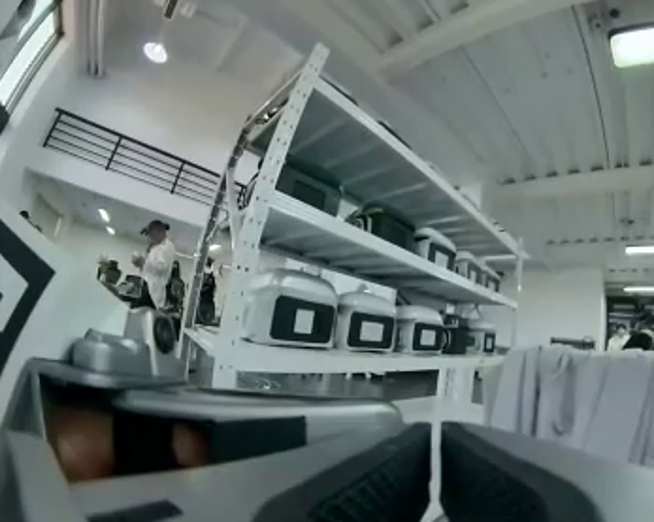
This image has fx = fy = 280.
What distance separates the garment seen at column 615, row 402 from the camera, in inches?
approximately 5.6 in

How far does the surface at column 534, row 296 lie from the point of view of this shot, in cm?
approximately 427.4 cm

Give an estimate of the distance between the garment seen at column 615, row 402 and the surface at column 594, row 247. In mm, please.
approximately 4765 mm

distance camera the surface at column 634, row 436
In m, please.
approximately 0.117 m

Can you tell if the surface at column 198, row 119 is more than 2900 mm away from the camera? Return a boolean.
true

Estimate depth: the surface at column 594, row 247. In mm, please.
approximately 3037 mm

